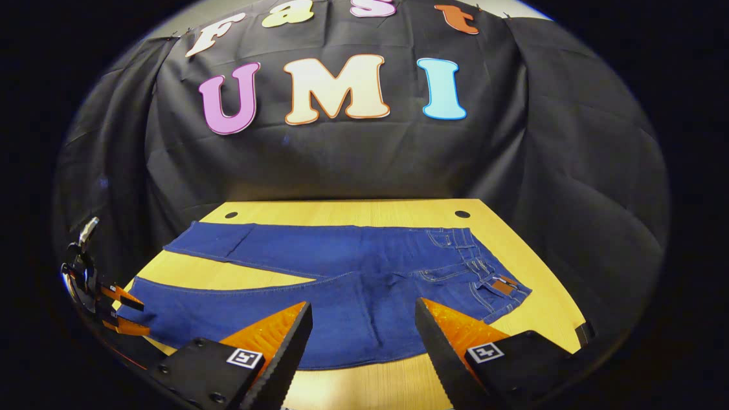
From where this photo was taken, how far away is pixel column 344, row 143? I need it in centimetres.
About 63.8 cm from the camera.
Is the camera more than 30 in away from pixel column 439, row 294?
Nope.
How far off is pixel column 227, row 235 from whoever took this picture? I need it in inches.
It's roughly 20.4 in from the lens.
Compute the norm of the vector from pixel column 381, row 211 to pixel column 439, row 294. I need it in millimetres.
Approximately 369 mm.
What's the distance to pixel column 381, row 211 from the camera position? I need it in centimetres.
64.2 cm, roughly.
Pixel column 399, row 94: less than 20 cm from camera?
Nope.
